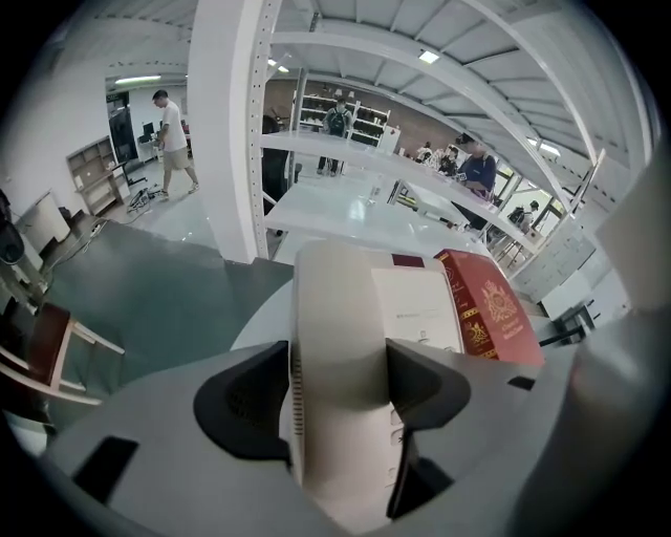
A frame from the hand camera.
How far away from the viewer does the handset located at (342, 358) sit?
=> 0.077 metres.
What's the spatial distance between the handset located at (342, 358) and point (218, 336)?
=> 0.843 metres.
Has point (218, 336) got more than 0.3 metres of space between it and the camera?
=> Yes.
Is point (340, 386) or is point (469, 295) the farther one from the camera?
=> Point (469, 295).
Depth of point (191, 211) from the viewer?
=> 1.899 metres.
